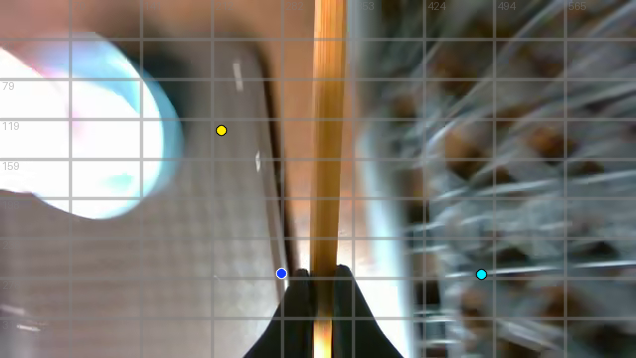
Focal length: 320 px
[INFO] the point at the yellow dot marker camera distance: 255 mm
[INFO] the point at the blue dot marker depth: 256 mm
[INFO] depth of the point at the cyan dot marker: 220 mm
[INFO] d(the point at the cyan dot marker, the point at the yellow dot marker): 218 mm
